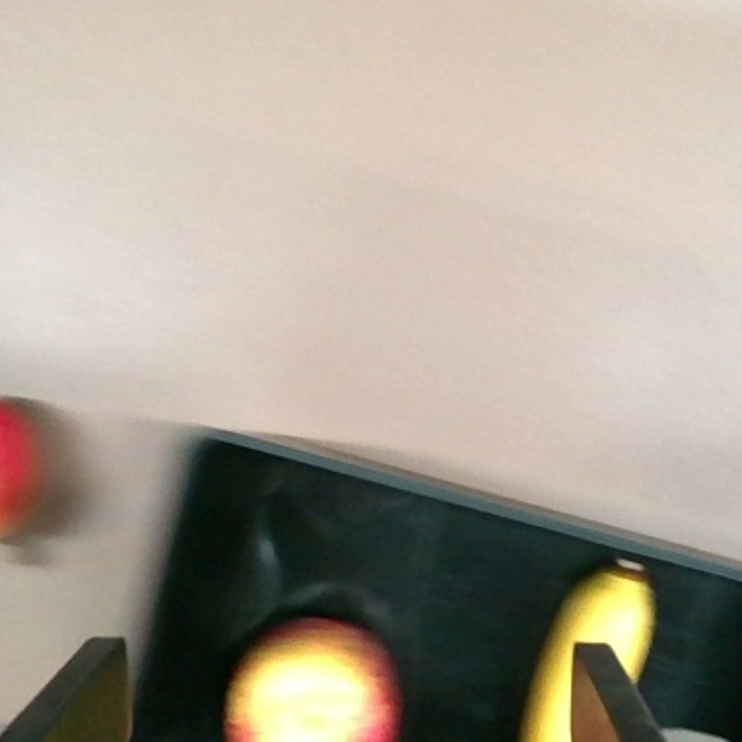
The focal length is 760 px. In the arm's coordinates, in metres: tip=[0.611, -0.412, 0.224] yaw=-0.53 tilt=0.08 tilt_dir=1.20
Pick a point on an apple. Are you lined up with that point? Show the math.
Apple: pixel (313, 708)
Spot straight below the gripper: (383, 514)
Offset right in the image ≈ -0.030 m
Offset up in the image ≈ -0.074 m
Image right, in the arm's axes = (cos(yaw), sin(yaw)) = (cos(-0.53), sin(-0.53)) = (0.863, -0.506)
Image up, in the arm's axes = (-sin(yaw), cos(yaw)) = (0.506, 0.863)
Move = offset right · image right + offset up · image up = -0.030 · (0.863, -0.506) + (-0.074) · (0.506, 0.863) = (-0.063, -0.049) m
Target = tip + move = (0.611, -0.412) + (-0.063, -0.049) = (0.548, -0.461) m
Distance to move = √((-0.063)² + (-0.049)²) = 0.080 m
Lined up (within 0.02 m)? 0.080 ≥ 0.02, so no
